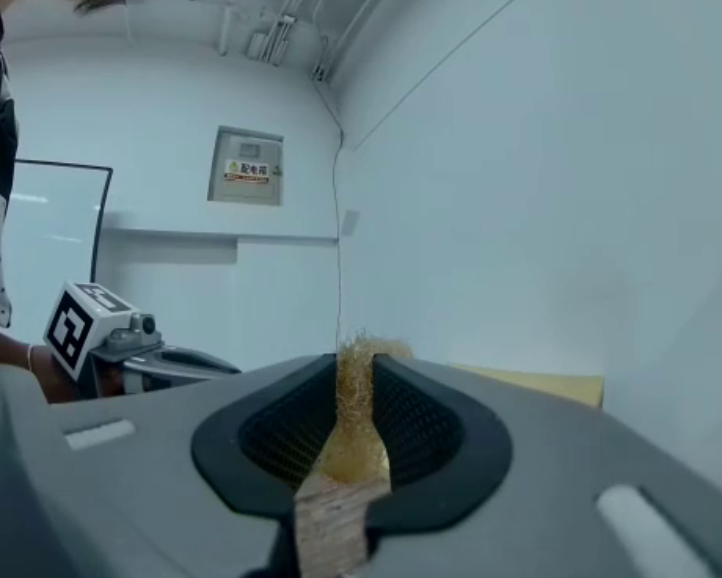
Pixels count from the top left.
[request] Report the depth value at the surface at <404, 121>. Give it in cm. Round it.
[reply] 106 centimetres
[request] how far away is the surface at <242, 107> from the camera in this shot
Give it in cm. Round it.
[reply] 127 centimetres
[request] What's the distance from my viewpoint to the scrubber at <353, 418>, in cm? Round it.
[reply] 12 centimetres
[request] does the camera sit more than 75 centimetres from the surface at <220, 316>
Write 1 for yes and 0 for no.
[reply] 1
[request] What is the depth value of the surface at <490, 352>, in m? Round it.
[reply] 0.84 metres
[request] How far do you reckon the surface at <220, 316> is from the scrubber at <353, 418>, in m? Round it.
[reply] 1.42 metres
